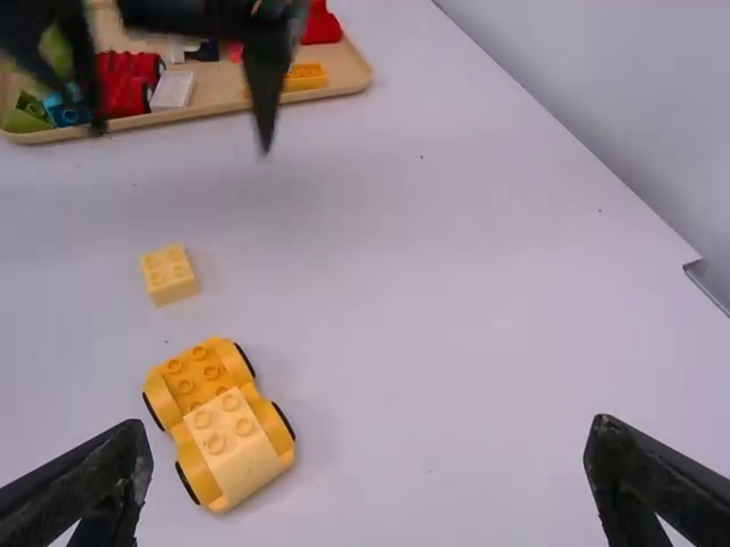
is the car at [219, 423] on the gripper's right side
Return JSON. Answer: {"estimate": false}
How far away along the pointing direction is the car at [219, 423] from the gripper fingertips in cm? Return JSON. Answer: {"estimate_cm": 10.6}
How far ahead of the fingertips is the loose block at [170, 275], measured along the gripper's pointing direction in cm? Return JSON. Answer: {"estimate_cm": 21.1}
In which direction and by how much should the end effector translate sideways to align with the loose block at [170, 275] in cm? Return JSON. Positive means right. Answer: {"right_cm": -13.9}
